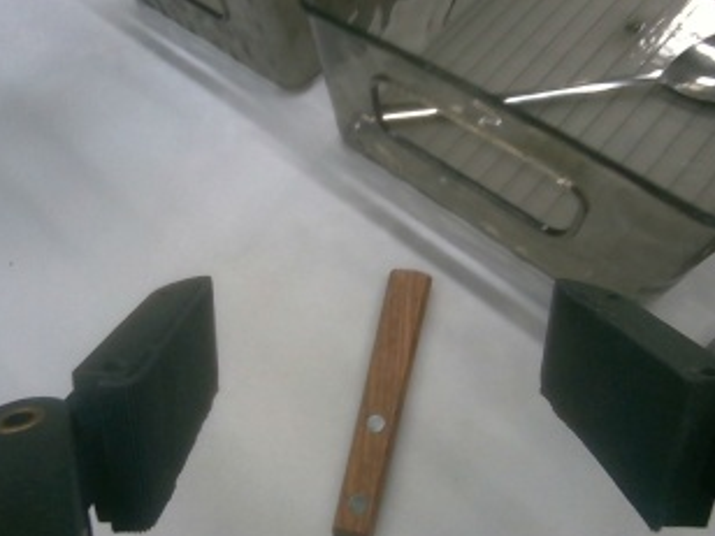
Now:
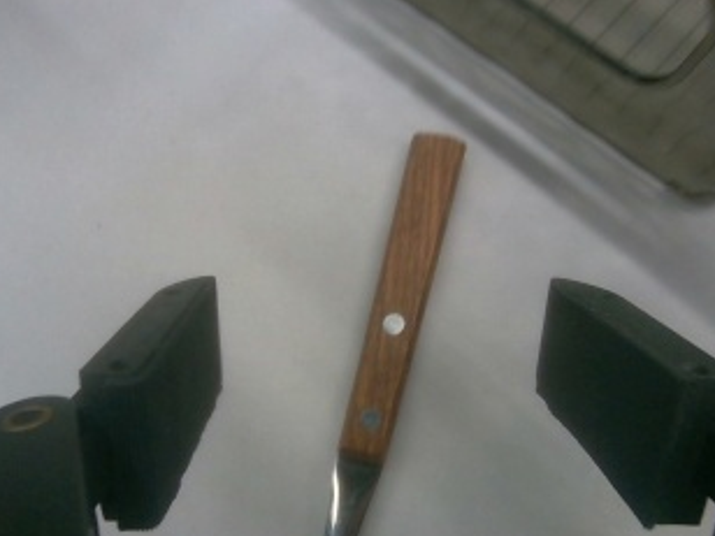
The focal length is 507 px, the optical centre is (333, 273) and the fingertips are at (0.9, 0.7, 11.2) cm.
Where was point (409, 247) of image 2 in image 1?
[387, 360]
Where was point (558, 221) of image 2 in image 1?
[510, 335]
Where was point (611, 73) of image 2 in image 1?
[533, 227]
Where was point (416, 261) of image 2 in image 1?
[393, 371]
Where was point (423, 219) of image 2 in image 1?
[398, 337]
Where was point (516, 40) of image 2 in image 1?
[467, 198]
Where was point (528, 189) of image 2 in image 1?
[485, 310]
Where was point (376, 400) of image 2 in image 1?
[362, 487]
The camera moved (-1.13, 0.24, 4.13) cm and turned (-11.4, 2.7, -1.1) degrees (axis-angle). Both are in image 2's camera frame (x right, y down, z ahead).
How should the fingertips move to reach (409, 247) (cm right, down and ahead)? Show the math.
In image 1: (387, 360)
Lens distortion: small
Without the rotation = (387, 360) rotated by (11.4, -2.7, 1.1) degrees = (362, 259)
Shift in x = 362 - 409 = -47 px
Pixels from centre = 362 - 333 = 29 px
Depth = (focal length * move right - pixels from centre * move ahead) / shift = (507 * (-1.13) - 29 * 4.13) / (-47) = (-572.91 - 119.77) / (-47) = -692.68 / (-47) = 14.7 cm
Right of the camera = (x - centre x) * depth / focal length = (409 - 333) * 14.7 / 507 = 2.2 cm
Down from the camera = (y - centre y) * depth / focal length = (247 - 273) * 14.7 / 507 = -0.8 cm
From the fingertips = (right, down, depth) - fingertips = (2.2, -0.8, 14.7) - (0.9, 0.7, 11.2) = (1.3, -1.5, 3.5) cm
Between the fingers? no
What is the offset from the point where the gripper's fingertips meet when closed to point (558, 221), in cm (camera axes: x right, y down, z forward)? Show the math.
In image 1: (510, 335)
Lens distortion: small
Without the rotation = (510, 335) rotated by (11.4, -2.7, 1.1) degrees = (483, 237)
Shift in x = 483 - 558 = -75 px
Pixels from centre = 483 - 333 = 150 px
Depth = (focal length * move right - pixels from centre * move ahead) / shift = (507 * (-1.13) - 150 * 4.13) / (-75) = (-572.91 - 619.5) / (-75) = -1192.41 / (-75) = 15.9 cm
Right of the camera = (x - centre x) * depth / focal length = (558 - 333) * 15.9 / 507 = 7.1 cm
Down from the camera = (y - centre y) * depth / focal length = (221 - 273) * 15.9 / 507 = -1.6 cm
From the fingertips = (right, down, depth) - fingertips = (7.1, -1.6, 15.9) - (0.9, 0.7, 11.2) = (6.2, -2.3, 4.7) cm
Between the fingers? no
